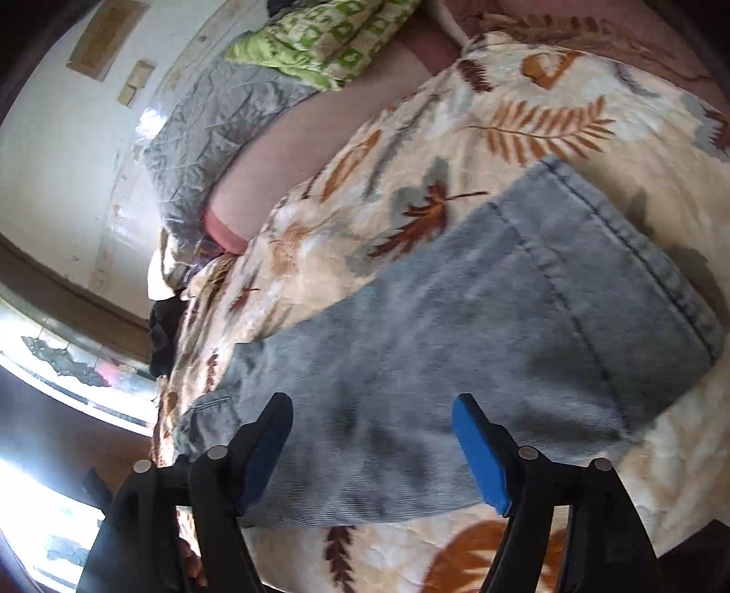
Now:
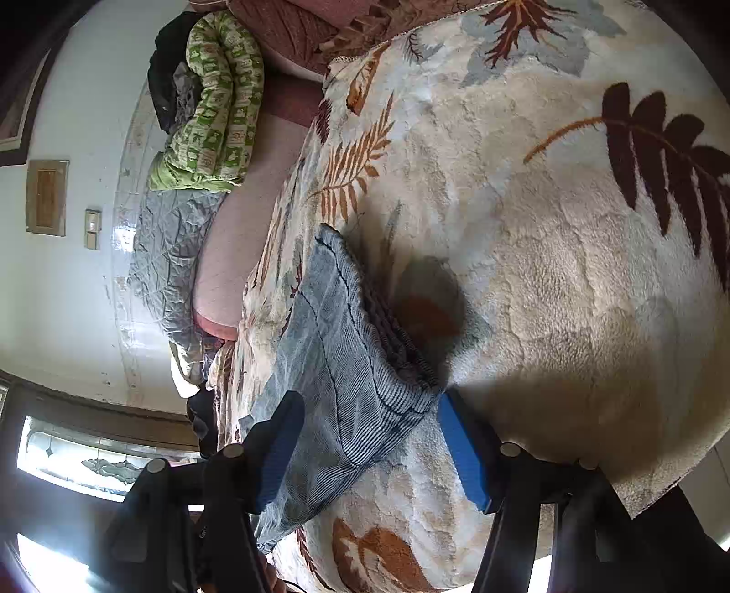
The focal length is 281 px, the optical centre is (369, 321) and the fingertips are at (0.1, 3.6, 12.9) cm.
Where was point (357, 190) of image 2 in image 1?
[566, 150]
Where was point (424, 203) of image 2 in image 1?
[682, 207]
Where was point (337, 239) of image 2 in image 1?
[581, 178]
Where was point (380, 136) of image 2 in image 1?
[593, 121]
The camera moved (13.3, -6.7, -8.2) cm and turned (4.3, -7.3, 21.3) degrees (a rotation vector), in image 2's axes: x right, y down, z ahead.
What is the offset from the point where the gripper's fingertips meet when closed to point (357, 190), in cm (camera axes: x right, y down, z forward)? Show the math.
Same point in image 1: (566, 150)
Lens distortion: too large to triangulate
Depth ≈ 23.1 cm
Right of the camera ≈ -1.1 cm
Down from the camera ≈ -11.7 cm
From the fingertips = (right, down, depth) − fingertips = (-1.1, -11.7, 23.1) − (0.1, 3.6, 12.9) = (-1.2, -15.3, 10.2) cm
Between the fingers? no
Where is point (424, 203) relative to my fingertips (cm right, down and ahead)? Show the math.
Same point in image 1: (682, 207)
Lens distortion: too large to triangulate
Depth ≈ 14.5 cm
Right of the camera ≈ 3.1 cm
Down from the camera ≈ -6.6 cm
From the fingertips = (right, down, depth) − fingertips = (3.1, -6.6, 14.5) − (0.1, 3.6, 12.9) = (3.0, -10.2, 1.6) cm
Between the fingers? no
